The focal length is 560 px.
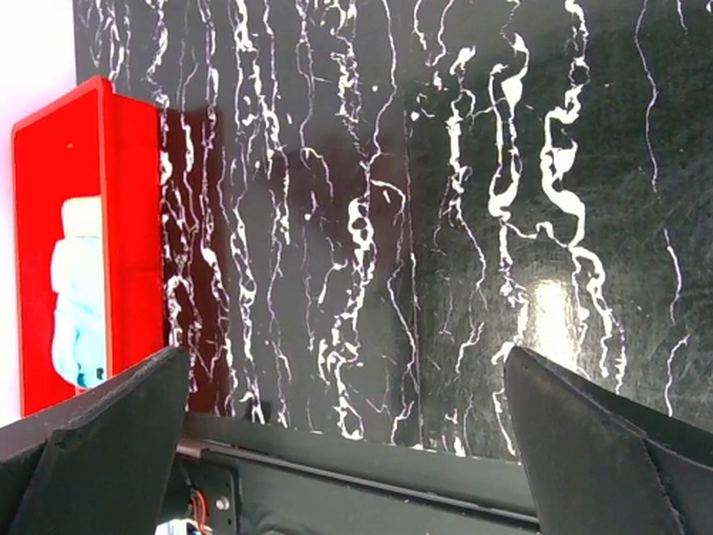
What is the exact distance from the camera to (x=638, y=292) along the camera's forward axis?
327mm

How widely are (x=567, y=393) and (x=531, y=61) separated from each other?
0.31 m

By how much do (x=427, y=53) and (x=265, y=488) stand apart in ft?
1.39

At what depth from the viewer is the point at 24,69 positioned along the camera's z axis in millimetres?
823

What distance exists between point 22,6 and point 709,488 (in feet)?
3.34

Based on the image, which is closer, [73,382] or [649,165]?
[649,165]

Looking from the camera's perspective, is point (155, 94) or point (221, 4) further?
point (155, 94)

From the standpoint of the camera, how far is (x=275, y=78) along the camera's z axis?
21.12 inches

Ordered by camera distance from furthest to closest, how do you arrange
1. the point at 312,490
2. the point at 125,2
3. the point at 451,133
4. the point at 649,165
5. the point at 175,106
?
the point at 125,2, the point at 175,106, the point at 312,490, the point at 451,133, the point at 649,165

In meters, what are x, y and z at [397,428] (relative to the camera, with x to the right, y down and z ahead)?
(0.033, 0.130, 0.443)

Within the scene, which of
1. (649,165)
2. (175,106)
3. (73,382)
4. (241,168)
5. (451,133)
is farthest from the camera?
(73,382)

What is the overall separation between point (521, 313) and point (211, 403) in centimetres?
37.9

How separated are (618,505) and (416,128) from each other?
0.37 m

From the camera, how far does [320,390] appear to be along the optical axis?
19.63 inches

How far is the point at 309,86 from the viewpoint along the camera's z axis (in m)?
0.51

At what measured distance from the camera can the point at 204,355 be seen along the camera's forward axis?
61.8 centimetres

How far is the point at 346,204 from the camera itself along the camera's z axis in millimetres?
478

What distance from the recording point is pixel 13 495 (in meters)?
0.07

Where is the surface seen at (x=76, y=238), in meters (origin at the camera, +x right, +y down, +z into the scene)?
(-0.385, -0.040, 0.759)

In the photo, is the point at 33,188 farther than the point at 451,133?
Yes

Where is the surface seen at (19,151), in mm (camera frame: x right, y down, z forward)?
(-476, -163, 782)

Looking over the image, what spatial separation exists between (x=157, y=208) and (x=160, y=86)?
0.484ft

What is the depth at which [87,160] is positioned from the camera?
807 mm
